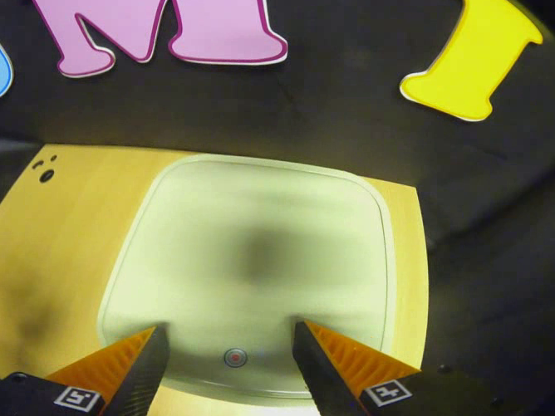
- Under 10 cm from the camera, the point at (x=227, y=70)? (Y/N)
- N
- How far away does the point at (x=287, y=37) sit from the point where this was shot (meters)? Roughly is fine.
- 0.25 m
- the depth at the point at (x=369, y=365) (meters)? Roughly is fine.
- 0.09 m
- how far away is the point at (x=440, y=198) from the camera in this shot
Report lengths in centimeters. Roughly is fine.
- 55 cm
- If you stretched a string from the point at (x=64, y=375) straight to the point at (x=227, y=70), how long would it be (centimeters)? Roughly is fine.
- 38 cm
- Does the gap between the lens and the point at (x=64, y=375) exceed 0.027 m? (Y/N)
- Y
